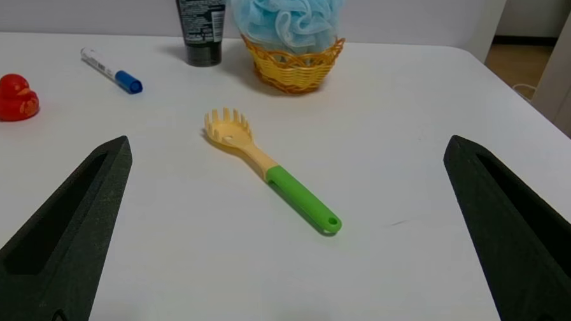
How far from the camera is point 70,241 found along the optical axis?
7.7 centimetres

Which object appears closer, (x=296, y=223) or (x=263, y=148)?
(x=296, y=223)

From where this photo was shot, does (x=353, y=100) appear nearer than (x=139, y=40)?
Yes

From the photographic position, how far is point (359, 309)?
0.24 metres

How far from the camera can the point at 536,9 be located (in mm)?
3411

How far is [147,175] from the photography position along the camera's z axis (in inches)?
13.19

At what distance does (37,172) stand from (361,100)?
0.34 m

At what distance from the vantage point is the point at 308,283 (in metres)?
0.26

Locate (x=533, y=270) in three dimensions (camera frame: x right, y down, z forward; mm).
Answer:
(47, 21, 83)

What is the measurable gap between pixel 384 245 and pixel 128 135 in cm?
25.3

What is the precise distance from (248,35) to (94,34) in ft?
1.04

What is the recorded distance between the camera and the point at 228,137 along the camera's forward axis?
0.37 meters

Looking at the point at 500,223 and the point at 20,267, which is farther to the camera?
the point at 500,223

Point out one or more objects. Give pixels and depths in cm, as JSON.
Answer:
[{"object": "orange-yellow wicker basket", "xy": [294, 66], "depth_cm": 45.1}]

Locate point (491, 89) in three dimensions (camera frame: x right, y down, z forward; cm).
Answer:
(25.2, -8.7, 53.0)

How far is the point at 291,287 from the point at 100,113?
29.0cm

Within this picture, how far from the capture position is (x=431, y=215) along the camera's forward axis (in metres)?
0.32

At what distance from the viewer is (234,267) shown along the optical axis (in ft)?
0.85
